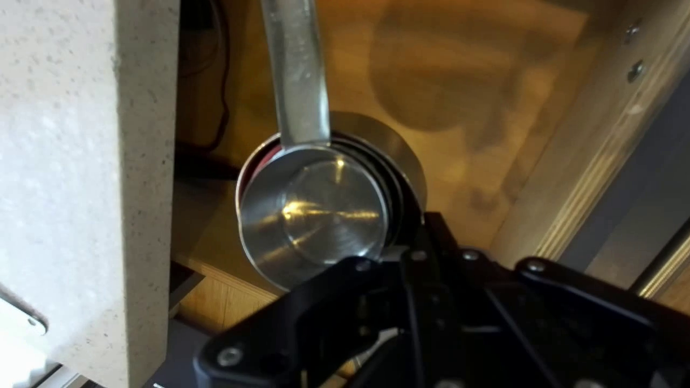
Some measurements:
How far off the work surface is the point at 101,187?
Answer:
0.0 cm
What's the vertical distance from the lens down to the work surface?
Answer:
12.0 cm
